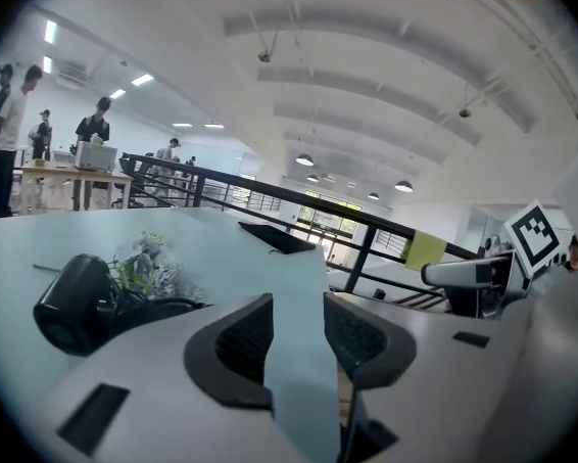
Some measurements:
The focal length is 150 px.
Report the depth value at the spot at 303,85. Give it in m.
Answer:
approximately 2.65 metres
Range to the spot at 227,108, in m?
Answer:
approximately 2.53 metres
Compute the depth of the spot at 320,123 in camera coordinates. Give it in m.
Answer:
approximately 3.80 metres
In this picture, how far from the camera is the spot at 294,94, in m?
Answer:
approximately 3.02 metres
